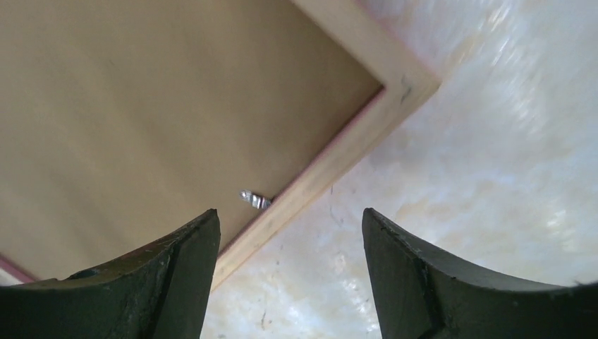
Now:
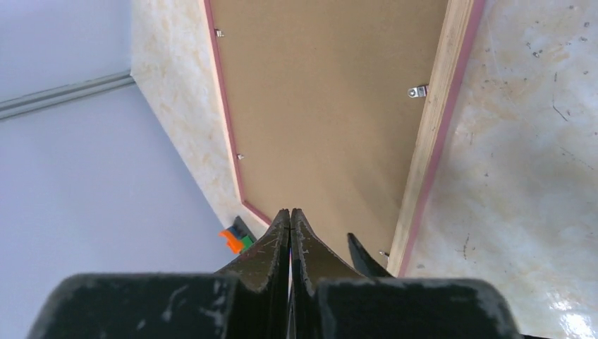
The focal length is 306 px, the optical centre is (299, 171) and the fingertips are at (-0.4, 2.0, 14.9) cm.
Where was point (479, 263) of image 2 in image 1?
[275, 333]
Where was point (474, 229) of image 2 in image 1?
[269, 306]
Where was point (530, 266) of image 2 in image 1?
[317, 334]
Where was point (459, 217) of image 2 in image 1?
[255, 296]
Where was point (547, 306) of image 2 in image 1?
out of view
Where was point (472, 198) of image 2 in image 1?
[267, 281]
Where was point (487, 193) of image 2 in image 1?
[279, 278]
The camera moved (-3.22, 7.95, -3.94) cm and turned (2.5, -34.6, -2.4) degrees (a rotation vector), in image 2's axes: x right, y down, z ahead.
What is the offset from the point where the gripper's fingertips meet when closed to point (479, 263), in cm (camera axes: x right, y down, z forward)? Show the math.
In image 1: (275, 333)
Lens distortion: small
Without the rotation = (275, 333) rotated by (-2.5, 34.6, 2.4) degrees = (469, 379)
Parallax in y = 379 - 263 = 116 px
Pixels from centre = 379 - 171 = 208 px
Depth = (focal length * move down - pixels from centre * move ahead) / parallax = (306 * 7.95 - 208 * (-3.94)) / 116 = (2432.7 - (-819.52)) / 116 = 3252.22 / 116 = 28.0 cm
Right of the camera ≈ 16.7 cm
Down from the camera ≈ 8.5 cm
From the fingertips = (right, down, depth) - fingertips = (16.7, 8.5, 28.0) - (-0.4, 2.0, 14.9) = (17.1, 6.5, 13.1) cm
Is that point where the fingertips would close? no
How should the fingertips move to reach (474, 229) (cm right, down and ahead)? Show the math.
In image 1: (269, 306)
Lens distortion: small
Without the rotation = (269, 306) rotated by (-2.5, 34.6, 2.4) degrees = (463, 345)
Parallax in y = 345 - 229 = 116 px
Pixels from centre = 345 - 171 = 174 px
Depth = (focal length * move down - pixels from centre * move ahead) / parallax = (306 * 7.95 - 174 * (-3.94)) / 116 = (2432.7 - (-685.56)) / 116 = 3118.26 / 116 = 26.9 cm
Right of the camera ≈ 15.6 cm
Down from the camera ≈ 5.1 cm
From the fingertips = (right, down, depth) - fingertips = (15.6, 5.1, 26.9) - (-0.4, 2.0, 14.9) = (16.0, 3.1, 12.0) cm
Is that point where the fingertips would close? no
